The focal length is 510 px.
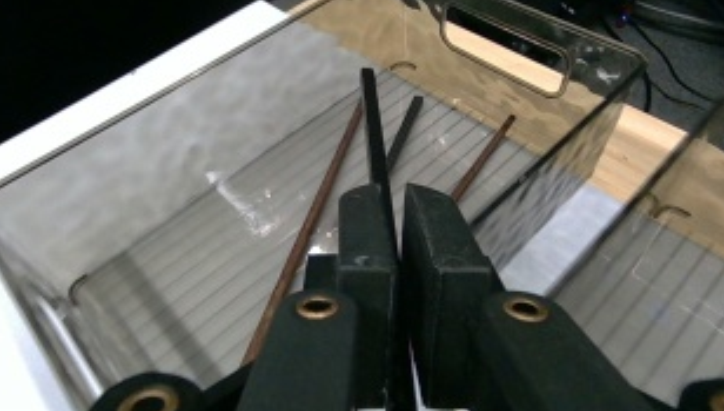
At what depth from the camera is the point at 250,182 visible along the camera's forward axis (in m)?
0.295

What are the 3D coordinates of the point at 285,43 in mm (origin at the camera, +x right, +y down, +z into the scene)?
(-42, -89, 276)

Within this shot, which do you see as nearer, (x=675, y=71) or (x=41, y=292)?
(x=41, y=292)

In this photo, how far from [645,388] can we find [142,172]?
249 mm

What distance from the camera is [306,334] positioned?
0.208 feet

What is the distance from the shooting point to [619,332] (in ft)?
0.759

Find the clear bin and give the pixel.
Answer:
[135,127]

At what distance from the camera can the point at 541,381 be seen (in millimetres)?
57

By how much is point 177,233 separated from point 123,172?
4.7 cm

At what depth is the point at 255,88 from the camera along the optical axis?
27.7cm

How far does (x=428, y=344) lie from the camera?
78mm

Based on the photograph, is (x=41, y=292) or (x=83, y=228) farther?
(x=83, y=228)

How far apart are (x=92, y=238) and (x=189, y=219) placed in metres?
0.050

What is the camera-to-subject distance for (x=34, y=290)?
194mm

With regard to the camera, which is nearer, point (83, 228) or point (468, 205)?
point (83, 228)

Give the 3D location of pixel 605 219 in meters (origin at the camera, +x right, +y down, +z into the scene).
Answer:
(0.125, 0.007, 0.268)

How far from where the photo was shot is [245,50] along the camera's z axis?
25.9 cm

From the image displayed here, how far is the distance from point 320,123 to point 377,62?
6.1 centimetres
